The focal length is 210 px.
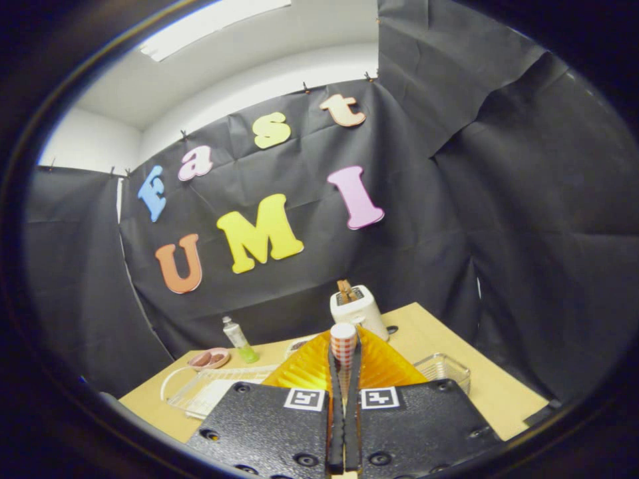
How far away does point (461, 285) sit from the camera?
0.827 meters

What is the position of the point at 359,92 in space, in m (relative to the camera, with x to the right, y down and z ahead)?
(0.196, -1.017, 0.965)

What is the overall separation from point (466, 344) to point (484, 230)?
1.860ft

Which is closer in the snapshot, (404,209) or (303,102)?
(404,209)

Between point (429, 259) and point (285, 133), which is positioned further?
point (285, 133)

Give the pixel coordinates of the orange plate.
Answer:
(313, 365)

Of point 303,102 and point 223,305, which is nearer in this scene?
point 223,305

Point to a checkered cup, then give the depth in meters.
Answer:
(343, 345), 0.095 meters

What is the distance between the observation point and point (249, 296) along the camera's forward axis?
0.895 metres

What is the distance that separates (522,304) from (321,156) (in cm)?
114.3

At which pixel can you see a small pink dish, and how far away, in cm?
(209,359), 66.2 cm

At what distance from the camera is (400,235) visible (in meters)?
0.893

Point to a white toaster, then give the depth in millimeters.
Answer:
(357, 311), 519 millimeters

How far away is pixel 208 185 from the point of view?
37.17 inches

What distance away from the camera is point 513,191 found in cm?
43.4

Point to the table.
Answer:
(499, 385)

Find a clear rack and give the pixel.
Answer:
(207, 389)

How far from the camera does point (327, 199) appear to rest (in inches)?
36.54

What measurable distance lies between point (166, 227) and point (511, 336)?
1.772 metres

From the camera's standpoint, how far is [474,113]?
0.426 meters

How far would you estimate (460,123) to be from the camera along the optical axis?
52.9cm

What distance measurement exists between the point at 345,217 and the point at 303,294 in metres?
0.414

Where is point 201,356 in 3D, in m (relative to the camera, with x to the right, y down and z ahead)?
(-0.536, 0.564, 0.681)
